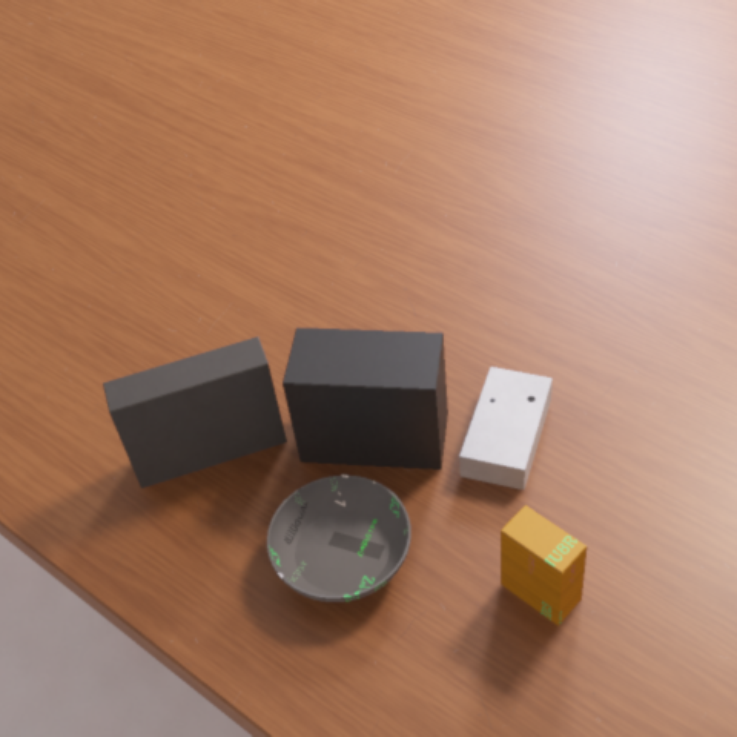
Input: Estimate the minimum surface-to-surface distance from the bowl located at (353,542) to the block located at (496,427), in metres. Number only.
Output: 0.059
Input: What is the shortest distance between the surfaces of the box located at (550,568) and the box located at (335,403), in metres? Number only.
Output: 0.098
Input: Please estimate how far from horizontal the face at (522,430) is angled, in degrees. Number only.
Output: 0
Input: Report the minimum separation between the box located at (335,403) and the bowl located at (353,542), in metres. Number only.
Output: 0.030
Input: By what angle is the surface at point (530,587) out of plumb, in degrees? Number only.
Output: 0
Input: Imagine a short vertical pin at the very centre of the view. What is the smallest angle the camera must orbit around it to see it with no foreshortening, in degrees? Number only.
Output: 48
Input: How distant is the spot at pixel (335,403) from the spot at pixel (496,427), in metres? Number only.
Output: 0.126
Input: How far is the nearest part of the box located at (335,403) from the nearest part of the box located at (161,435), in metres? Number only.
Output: 0.014
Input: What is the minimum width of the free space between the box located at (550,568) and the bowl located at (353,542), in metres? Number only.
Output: 0.064
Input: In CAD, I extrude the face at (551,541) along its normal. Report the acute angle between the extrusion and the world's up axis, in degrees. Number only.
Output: 0
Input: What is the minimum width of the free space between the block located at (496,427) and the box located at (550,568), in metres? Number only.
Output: 0.060
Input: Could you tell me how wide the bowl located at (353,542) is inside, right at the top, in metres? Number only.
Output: 0.098
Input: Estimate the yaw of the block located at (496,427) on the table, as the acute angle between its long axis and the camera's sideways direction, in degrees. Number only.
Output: 71
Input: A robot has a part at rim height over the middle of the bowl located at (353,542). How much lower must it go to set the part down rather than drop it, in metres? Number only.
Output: 0.021
